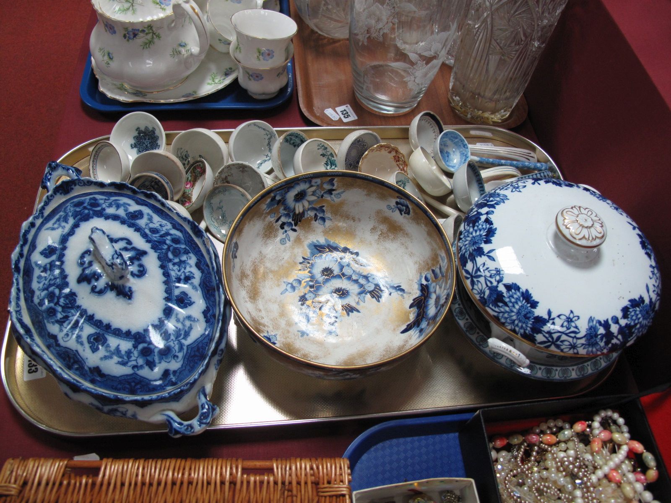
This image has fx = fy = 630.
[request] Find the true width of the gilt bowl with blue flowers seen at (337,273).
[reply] Close to 24.1cm.
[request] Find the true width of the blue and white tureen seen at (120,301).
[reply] Close to 17.7cm.
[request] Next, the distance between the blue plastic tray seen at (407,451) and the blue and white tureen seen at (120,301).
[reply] My estimate is 30.8cm.
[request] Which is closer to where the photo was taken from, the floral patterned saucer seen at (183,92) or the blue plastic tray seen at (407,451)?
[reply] That's the blue plastic tray.
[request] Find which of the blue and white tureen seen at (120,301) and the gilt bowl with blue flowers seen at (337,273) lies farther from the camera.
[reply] The gilt bowl with blue flowers is deeper.
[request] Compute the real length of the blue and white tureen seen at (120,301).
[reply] close to 25.1cm
